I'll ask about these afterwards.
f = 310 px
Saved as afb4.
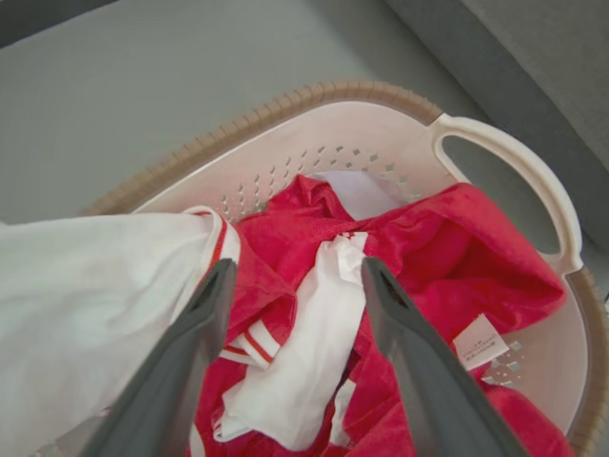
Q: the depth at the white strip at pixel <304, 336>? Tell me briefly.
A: 17.7 cm or so.
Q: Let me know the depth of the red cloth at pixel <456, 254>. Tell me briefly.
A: Maybe 18.1 cm.
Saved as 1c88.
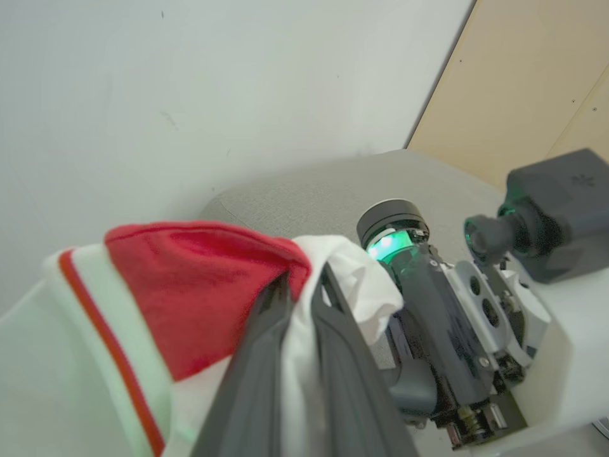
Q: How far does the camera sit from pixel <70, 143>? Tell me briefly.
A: About 47.2 cm.
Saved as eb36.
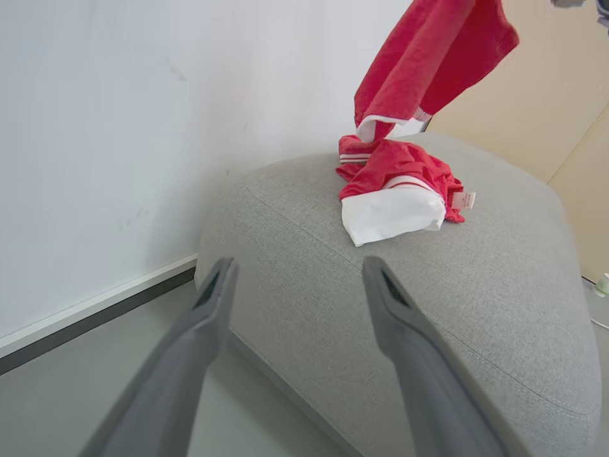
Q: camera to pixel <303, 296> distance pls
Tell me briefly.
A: About 38.9 cm.
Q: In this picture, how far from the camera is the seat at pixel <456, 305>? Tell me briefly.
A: It's about 34.9 cm away.
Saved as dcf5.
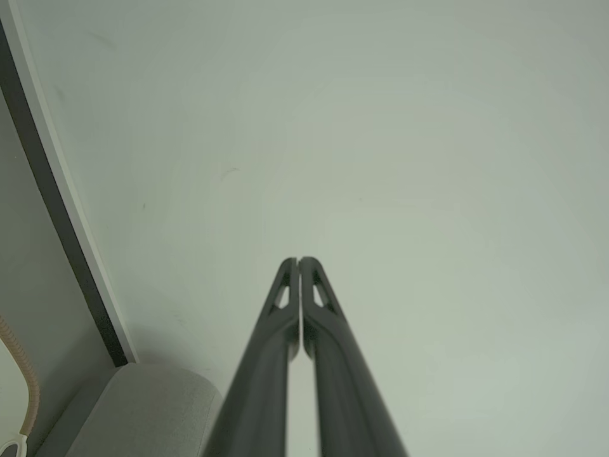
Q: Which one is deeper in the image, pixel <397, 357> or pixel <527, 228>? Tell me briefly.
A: Pixel <397, 357> is farther.
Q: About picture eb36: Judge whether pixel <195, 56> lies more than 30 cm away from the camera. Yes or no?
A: yes
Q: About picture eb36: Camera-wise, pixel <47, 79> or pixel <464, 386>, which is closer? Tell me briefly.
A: It's pixel <464, 386>.
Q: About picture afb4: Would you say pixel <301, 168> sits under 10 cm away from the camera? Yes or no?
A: no
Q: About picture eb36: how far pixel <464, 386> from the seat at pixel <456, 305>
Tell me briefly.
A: About 32.6 cm.
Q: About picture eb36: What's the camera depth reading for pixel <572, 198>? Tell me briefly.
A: Roughly 131.2 cm.
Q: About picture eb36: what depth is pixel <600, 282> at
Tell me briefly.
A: Estimated at 138.9 cm.
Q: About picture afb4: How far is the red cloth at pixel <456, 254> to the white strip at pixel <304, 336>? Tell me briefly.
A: Somewhere around 10.0 cm.
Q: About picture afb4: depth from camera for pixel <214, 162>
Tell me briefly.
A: Approximately 18.0 cm.
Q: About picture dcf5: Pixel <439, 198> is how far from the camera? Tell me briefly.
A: 59.5 cm, roughly.
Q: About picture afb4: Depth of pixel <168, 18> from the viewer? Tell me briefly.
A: That's 34.9 cm.
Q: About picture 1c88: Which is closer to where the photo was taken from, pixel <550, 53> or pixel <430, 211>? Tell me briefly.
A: pixel <430, 211>
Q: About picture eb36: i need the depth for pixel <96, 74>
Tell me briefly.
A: Depth: 34.5 cm.
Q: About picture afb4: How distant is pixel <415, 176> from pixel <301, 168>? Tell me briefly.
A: roughly 8.5 cm
